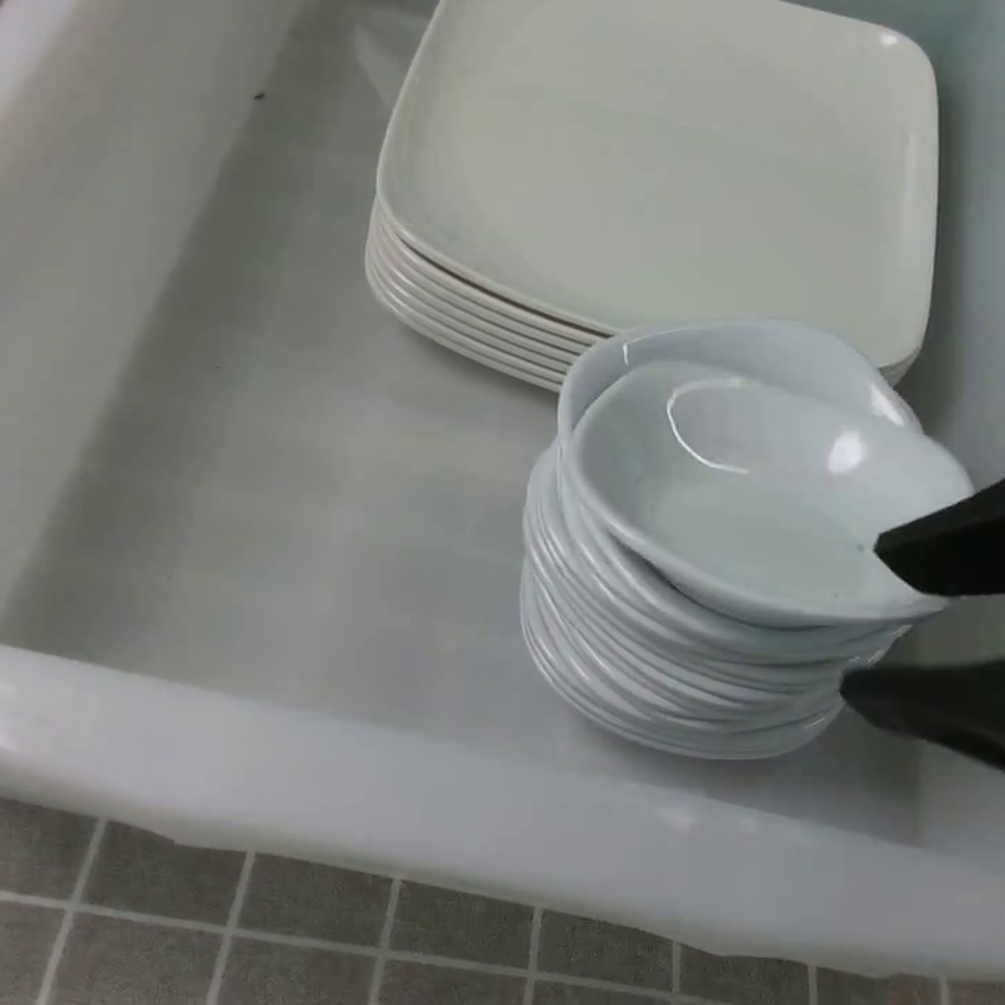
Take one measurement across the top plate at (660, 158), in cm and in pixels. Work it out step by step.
Actual size ~ 24.5 cm
Opposite edges: (390, 124), (935, 198)
Apparent size = sqrt((935 - 390)**2 + (198 - 124)**2) = 550 px
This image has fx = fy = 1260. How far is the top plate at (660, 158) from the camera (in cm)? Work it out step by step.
Distance = focal length * actual size / apparent size = 1260 * 24.5 / 550 = 56.1 cm
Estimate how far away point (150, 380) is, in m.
0.509
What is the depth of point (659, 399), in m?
0.424
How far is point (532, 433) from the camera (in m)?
0.538
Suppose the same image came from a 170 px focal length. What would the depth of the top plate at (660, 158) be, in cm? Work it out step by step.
Distance = focal length * actual size / apparent size = 170 * 24.5 / 550 = 7.6 cm
